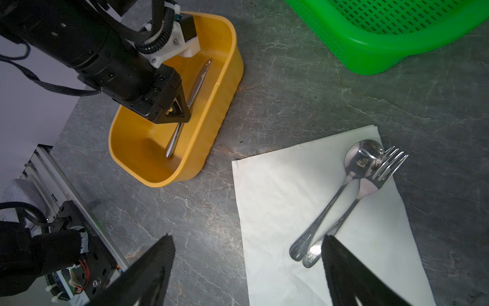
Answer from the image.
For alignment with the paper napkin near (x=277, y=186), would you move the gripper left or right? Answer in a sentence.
I'm going with right.

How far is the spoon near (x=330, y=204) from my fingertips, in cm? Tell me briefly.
Something like 15.7 cm.

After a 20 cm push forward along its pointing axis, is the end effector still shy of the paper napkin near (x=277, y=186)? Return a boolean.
false

